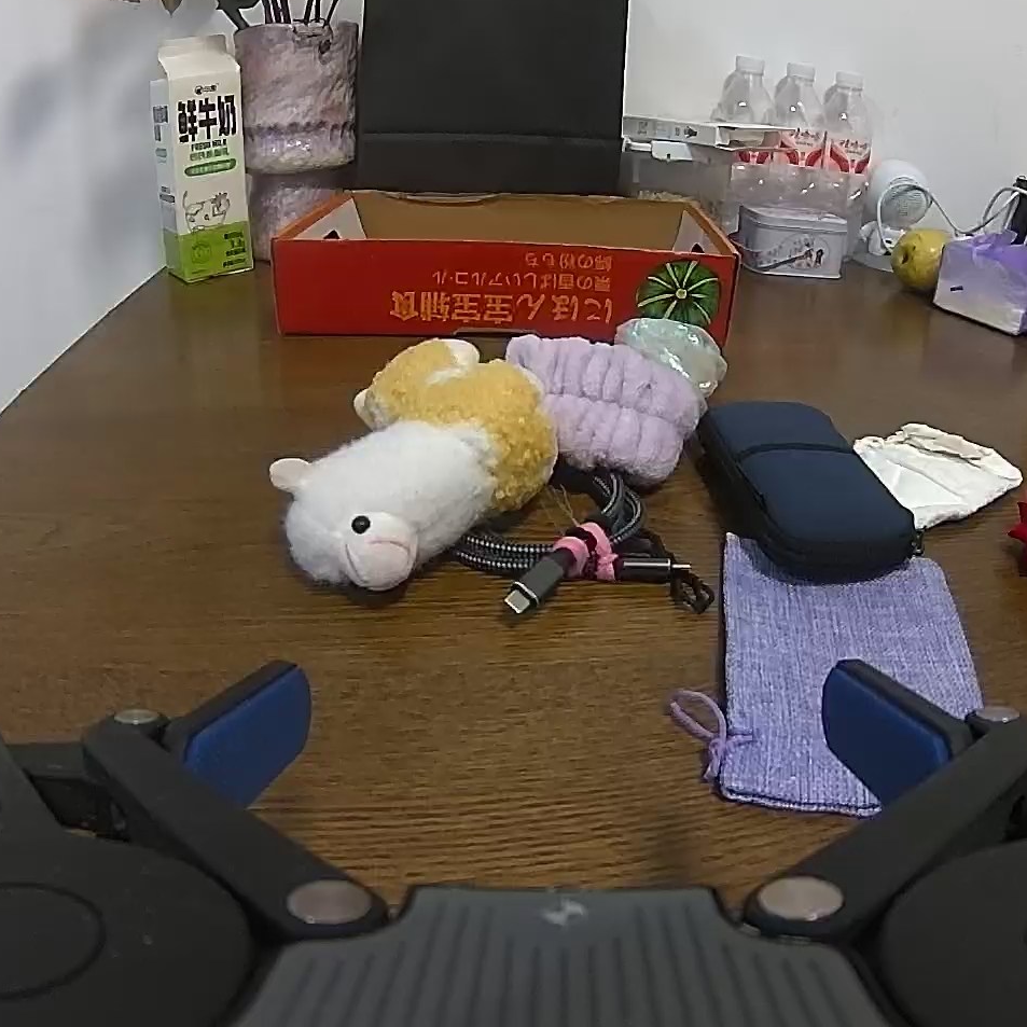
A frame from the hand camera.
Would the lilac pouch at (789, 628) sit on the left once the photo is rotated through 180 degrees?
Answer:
yes
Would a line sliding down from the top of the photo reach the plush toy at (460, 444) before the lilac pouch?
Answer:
yes
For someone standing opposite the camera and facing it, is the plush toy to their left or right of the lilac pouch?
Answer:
right
